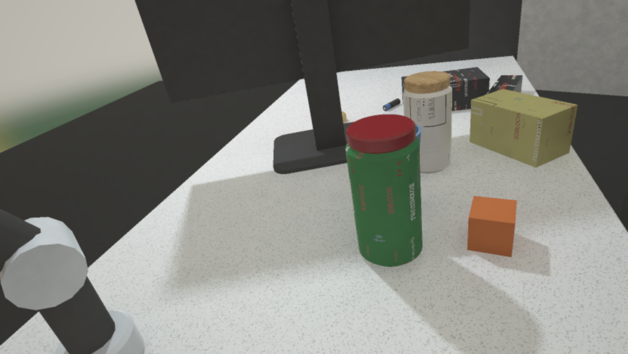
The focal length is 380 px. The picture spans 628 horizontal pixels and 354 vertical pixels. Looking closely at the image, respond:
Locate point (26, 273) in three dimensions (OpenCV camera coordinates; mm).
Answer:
(-209, 70, 273)

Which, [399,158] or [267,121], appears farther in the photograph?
[267,121]

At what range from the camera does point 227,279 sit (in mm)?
438

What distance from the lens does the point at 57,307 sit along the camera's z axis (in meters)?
0.30

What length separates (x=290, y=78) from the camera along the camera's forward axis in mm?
655

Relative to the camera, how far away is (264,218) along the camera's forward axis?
539 millimetres

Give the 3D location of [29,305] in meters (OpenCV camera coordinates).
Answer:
(-0.212, 0.095, 0.280)

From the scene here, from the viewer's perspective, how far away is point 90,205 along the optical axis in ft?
8.30

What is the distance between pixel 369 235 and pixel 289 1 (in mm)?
409

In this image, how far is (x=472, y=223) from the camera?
0.40 metres

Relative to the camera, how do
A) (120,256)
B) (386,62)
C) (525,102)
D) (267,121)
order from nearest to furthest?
(120,256) < (525,102) < (386,62) < (267,121)

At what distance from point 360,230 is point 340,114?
1.012 ft

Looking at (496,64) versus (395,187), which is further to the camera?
(496,64)

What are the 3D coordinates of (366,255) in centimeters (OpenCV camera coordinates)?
(5.8, 8.7, 41.7)

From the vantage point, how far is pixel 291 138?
766 mm

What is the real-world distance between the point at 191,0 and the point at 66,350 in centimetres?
49.9

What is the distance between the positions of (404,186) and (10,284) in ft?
1.06

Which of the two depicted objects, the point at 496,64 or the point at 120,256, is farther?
the point at 496,64

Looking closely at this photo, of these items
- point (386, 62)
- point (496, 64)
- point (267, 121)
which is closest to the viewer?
point (386, 62)

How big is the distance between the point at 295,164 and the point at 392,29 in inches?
11.08

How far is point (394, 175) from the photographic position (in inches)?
13.88

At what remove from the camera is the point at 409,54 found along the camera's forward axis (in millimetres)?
653

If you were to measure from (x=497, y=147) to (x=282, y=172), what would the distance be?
352mm
